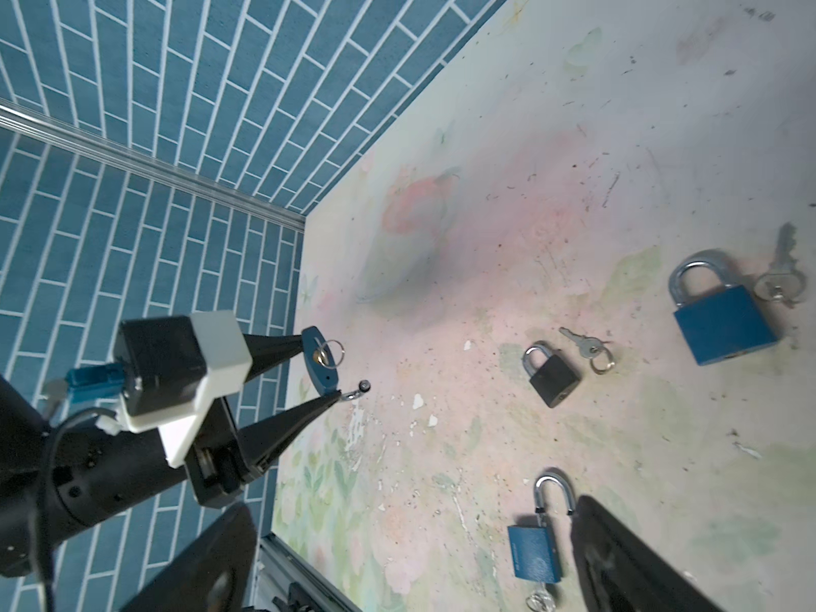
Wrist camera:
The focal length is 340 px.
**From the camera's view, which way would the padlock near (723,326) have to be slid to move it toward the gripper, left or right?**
Left

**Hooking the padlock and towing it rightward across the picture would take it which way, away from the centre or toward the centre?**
Away from the centre

